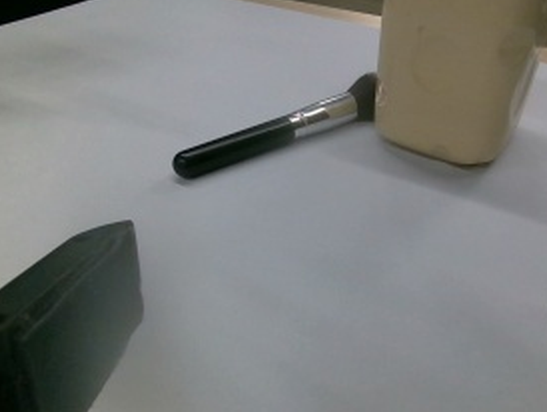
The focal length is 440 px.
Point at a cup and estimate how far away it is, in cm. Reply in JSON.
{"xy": [466, 15], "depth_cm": 21.0}
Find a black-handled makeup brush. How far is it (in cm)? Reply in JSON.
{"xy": [348, 107], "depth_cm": 29.9}
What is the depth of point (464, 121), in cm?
24.2
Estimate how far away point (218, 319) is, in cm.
18.9
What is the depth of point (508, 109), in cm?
23.8
